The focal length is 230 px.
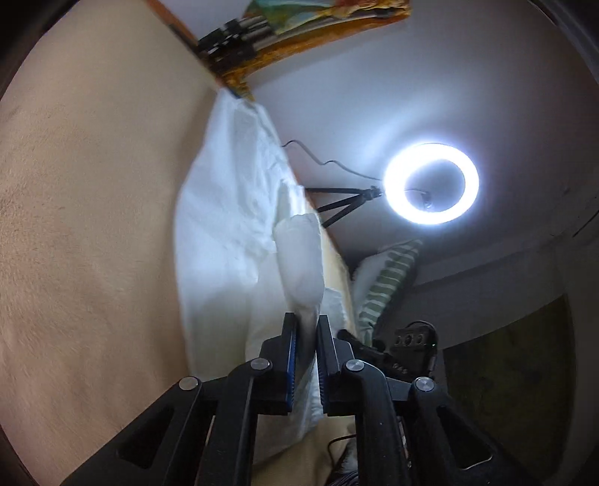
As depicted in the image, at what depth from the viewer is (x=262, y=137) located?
33.6 cm

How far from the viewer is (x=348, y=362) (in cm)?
7.6

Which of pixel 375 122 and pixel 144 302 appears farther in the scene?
pixel 375 122

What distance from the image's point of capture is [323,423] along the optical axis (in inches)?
10.38

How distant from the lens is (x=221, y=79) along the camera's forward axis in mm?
256

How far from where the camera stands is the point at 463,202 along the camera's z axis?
51.1 cm

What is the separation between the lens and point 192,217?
14.7 cm

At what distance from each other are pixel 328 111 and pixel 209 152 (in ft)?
1.112

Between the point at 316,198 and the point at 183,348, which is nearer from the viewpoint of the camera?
the point at 183,348

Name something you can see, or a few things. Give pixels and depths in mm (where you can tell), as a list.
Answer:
- striped pillow (389, 277): 983 mm
- white garment (224, 239): 177 mm
- lit ring light (432, 183)
- tan blanket (82, 232)

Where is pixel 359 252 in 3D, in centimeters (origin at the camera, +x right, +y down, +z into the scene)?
(27.1, -1.9, 104.6)

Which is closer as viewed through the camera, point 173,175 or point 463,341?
point 173,175

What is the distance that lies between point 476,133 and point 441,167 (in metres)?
0.161

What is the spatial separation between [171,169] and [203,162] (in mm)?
31

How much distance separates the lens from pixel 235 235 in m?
0.190

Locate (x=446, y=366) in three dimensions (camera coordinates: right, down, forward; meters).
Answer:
(1.093, 0.833, 1.323)

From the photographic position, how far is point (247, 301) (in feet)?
0.597

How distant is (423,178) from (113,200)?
66.5 cm
